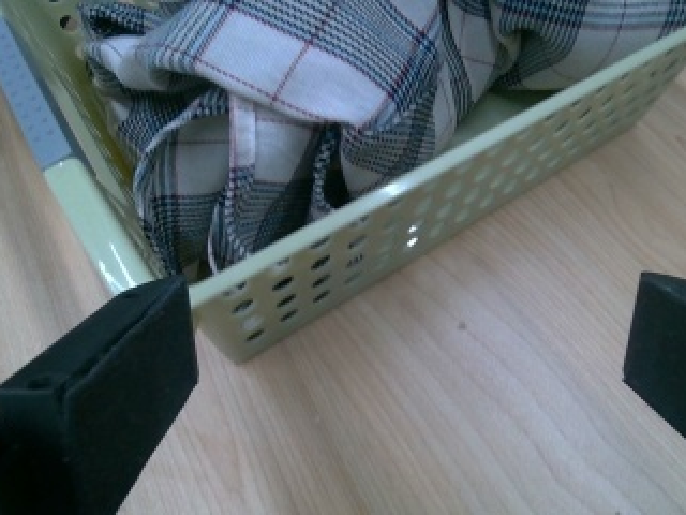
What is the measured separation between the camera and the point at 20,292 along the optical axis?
21.7 cm

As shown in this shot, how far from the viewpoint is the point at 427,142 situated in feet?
0.597

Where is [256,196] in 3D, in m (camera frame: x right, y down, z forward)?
(-0.027, -0.019, 0.150)

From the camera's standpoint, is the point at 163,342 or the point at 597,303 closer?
the point at 163,342

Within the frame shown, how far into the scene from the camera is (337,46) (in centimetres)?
14.2

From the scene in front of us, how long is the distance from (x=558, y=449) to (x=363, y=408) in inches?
3.18

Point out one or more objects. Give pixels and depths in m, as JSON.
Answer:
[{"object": "plaid cloth", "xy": [341, 74], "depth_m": 0.140}, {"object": "basket", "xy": [427, 215], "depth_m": 0.177}]

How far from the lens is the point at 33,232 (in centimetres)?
23.1

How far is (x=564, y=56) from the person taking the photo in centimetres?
20.5

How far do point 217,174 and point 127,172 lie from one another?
8.2 cm

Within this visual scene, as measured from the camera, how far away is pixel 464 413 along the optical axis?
19.1 cm

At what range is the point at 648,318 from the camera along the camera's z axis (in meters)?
0.080

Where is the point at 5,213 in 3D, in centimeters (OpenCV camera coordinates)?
(-16.6, -2.2, 23.6)

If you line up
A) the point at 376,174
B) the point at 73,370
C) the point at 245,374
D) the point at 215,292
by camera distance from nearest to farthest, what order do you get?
1. the point at 73,370
2. the point at 215,292
3. the point at 376,174
4. the point at 245,374

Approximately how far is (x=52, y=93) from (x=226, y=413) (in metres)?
0.138

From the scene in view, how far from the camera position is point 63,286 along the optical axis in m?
0.218

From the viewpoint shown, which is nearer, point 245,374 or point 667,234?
point 245,374

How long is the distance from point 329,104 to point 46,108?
9.4 cm
